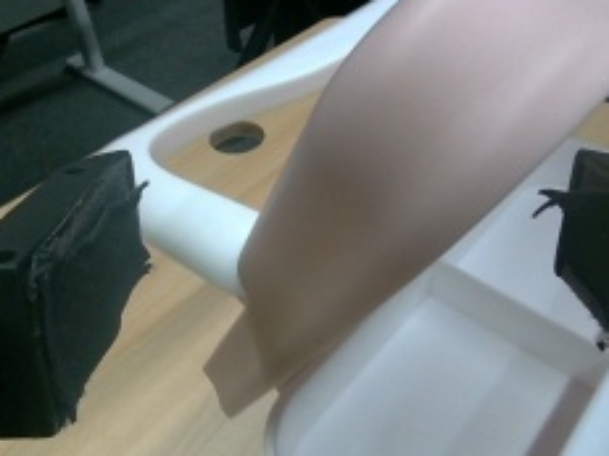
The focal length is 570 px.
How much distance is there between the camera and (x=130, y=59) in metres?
1.94

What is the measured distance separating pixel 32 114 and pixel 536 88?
1.90 m

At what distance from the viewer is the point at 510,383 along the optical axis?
218mm

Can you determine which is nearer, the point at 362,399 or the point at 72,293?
the point at 72,293

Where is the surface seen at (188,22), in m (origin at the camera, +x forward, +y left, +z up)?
(2.123, 0.437, 0.775)

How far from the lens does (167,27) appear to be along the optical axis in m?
2.10

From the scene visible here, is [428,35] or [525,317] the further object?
[525,317]

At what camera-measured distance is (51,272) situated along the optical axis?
0.07 metres

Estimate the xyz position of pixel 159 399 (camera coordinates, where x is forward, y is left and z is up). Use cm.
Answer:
(33.6, 8.4, -9.9)

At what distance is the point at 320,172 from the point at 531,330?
16.4 cm

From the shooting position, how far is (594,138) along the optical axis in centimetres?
48.4

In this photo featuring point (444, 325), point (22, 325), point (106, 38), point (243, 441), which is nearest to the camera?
point (22, 325)

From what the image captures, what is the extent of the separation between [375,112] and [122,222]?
0.05m

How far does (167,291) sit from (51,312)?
325 mm

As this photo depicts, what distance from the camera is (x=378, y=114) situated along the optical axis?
80 mm

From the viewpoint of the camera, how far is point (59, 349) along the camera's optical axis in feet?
0.25

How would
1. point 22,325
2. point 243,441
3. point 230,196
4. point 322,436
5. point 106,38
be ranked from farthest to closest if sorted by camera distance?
point 106,38 → point 230,196 → point 243,441 → point 322,436 → point 22,325

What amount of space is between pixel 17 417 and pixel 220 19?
87.29 inches

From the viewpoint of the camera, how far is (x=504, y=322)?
226mm

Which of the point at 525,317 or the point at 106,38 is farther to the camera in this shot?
the point at 106,38

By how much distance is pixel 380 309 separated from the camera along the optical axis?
222mm

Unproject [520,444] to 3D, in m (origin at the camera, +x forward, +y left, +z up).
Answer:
(0.202, -0.076, -0.076)
